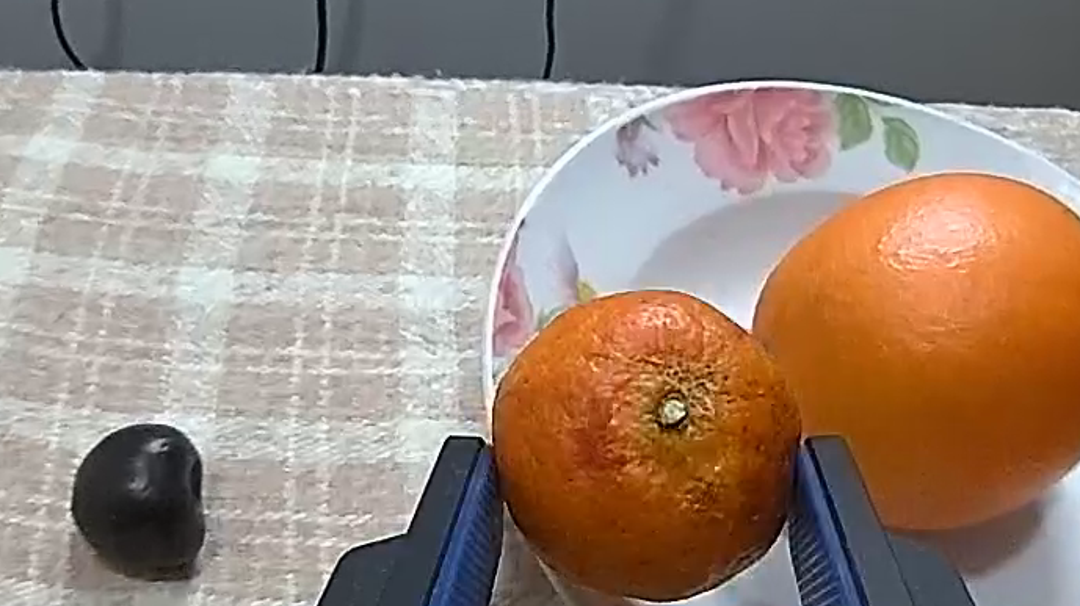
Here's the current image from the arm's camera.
1. When the big orange at (944, 348) is the comparison point, does the floral plate at (666, 157) sit farther from the camera or closer to it?
Farther.
2. In image coordinates, is the floral plate at (666, 157) located right or left of the big orange at (944, 348)?
Left.
3. left or right: which way does the dark fruit at (141, 501) go to reach the floral plate at (666, 157)?
Right.
4. is the reddish mandarin less than 4.8 centimeters across
Yes.
5. Which way, closer to the camera or farther from it, must the floral plate at (666, 157) be carried to arrive at the dark fruit at (141, 501)?
Closer.
